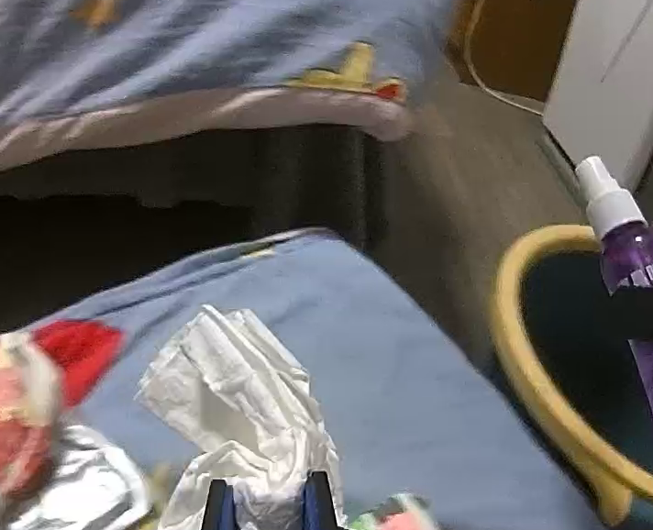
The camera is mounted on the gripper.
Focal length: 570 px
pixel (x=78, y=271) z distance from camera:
68.5 cm
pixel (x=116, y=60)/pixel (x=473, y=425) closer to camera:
pixel (x=473, y=425)
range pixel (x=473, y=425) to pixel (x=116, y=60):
38.5 cm
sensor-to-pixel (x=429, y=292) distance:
75.6 cm
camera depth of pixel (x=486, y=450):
29.2 cm
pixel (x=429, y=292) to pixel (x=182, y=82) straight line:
46.4 cm
